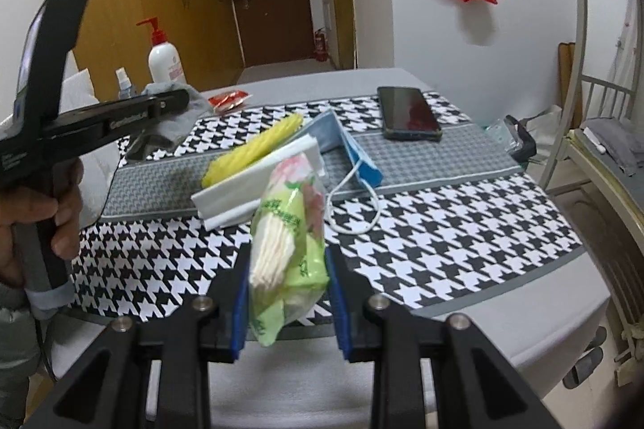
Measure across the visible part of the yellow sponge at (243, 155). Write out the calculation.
True size ≈ 12.0 cm
Opposite edges: (201, 181), (303, 120)
Size in the image = √((303 - 201)² + (181 - 120)²) = 119 px
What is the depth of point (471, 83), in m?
1.260
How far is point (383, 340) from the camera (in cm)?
6.4
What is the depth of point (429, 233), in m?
0.203
